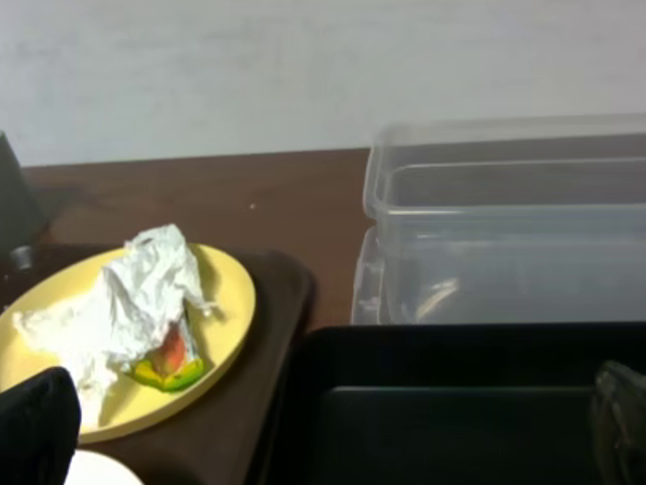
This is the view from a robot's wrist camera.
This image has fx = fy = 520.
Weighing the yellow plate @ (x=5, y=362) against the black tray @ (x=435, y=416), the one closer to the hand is the black tray.
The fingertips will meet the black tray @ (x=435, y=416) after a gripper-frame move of 2.4 inches right, 5.7 inches down and 5.6 inches forward.
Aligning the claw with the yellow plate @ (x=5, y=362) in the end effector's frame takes 8.3 inches left and 6.1 inches down.
